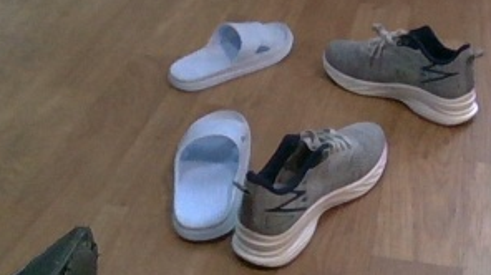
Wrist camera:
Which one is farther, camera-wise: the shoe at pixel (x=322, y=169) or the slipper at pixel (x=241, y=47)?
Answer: I'd go with the slipper.
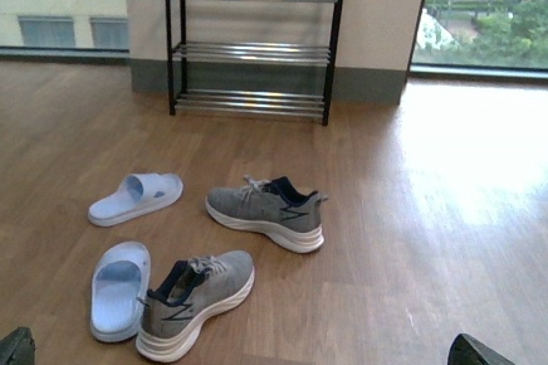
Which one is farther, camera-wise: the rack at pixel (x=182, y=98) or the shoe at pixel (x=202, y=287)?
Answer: I'd go with the rack.
